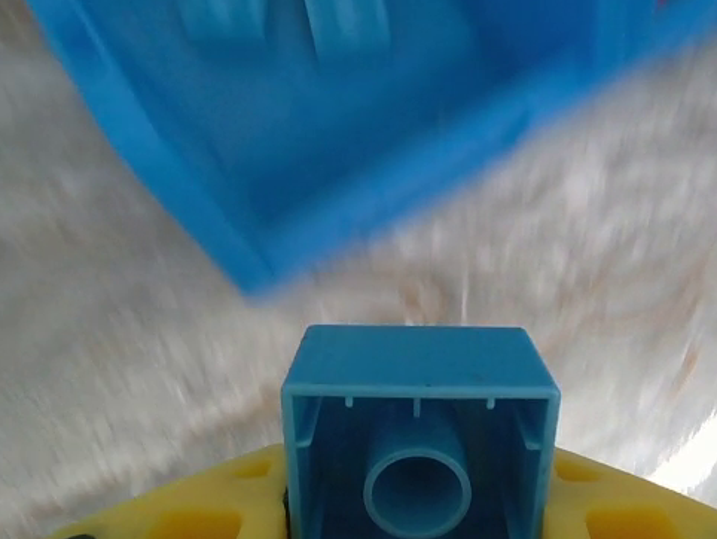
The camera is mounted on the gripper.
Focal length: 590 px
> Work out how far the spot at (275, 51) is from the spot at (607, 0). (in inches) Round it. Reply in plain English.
The vector from the spot at (275, 51) to the spot at (607, 0) has a length of 6 inches.
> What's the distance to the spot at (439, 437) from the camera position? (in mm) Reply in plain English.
Looking through the camera, the spot at (439, 437) is about 71 millimetres away.
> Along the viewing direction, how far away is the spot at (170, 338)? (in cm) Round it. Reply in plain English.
The z-distance from the camera to the spot at (170, 338) is 25 centimetres.
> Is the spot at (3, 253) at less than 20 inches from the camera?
Yes
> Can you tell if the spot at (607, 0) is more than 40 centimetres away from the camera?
No
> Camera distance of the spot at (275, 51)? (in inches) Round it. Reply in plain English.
The distance from the camera to the spot at (275, 51) is 10 inches.
